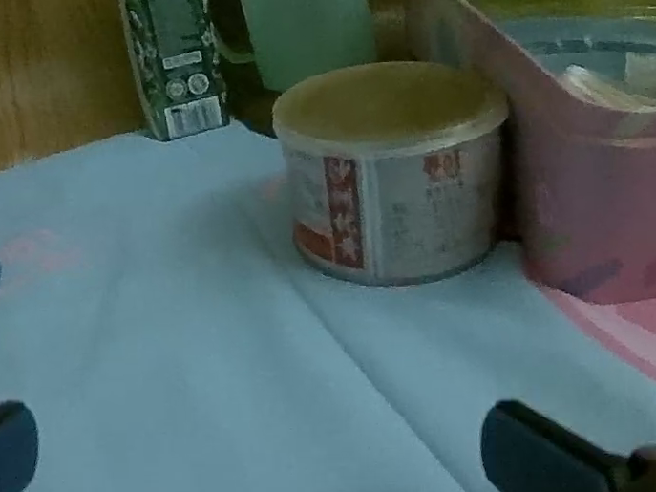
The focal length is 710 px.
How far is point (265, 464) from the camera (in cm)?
17.6
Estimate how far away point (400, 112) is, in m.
0.229
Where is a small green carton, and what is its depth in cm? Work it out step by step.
Location: (171, 26)
Edges: (124, 31), (207, 17)
Apparent size = √((207 - 124)² + (31 - 17)²) = 84 px
Physical size ≈ 4.6 cm
Distance = focal length × physical size / apparent size = 710 × 4.6 / 84 = 38.9 cm
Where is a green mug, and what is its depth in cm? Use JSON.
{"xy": [300, 2], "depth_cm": 38.6}
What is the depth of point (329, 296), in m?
0.235
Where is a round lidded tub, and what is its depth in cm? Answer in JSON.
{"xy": [386, 174], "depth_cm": 21.5}
